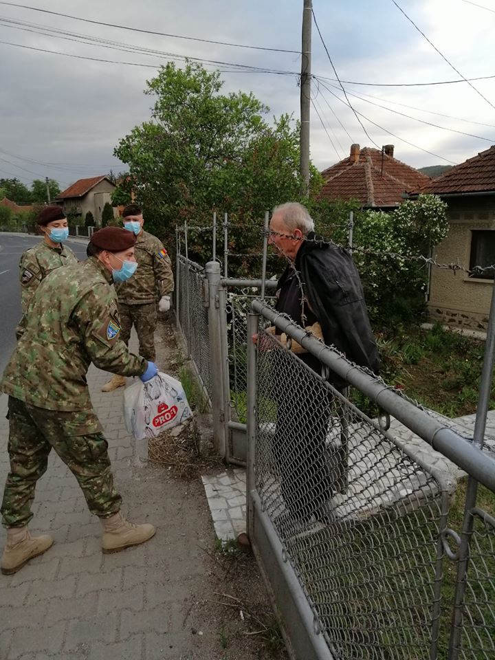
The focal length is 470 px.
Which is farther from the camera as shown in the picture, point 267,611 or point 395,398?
point 267,611

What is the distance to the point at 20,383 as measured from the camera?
2.41 m

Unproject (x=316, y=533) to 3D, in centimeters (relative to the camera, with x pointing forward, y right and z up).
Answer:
(189, 28, -82)

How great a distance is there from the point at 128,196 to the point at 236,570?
9.27 meters

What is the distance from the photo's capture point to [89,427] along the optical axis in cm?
249

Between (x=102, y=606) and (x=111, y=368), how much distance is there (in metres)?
1.21

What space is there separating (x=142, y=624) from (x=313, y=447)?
51.1 inches

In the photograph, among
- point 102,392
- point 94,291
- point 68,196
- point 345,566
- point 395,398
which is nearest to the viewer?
point 395,398

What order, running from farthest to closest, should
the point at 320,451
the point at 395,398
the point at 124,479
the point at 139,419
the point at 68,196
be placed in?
the point at 68,196
the point at 124,479
the point at 139,419
the point at 320,451
the point at 395,398

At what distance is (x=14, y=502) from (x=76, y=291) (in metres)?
1.26

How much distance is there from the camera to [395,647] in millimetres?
1384

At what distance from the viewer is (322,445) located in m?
1.89

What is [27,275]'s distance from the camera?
4.36m

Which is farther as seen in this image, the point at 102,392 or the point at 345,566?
the point at 102,392

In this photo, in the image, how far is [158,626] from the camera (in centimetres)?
230

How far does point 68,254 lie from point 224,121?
7.75 meters

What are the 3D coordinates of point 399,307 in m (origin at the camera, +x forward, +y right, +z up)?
(10.36, 3.36, 0.49)

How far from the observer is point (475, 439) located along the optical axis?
955 mm

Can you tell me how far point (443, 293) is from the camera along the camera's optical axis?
10852 mm

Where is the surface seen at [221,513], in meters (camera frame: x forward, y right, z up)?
(3.14, -0.17, -1.22)

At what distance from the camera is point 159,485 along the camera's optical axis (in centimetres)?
352

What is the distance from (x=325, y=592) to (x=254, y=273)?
17.1 feet

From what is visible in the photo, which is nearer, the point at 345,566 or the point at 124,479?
the point at 345,566
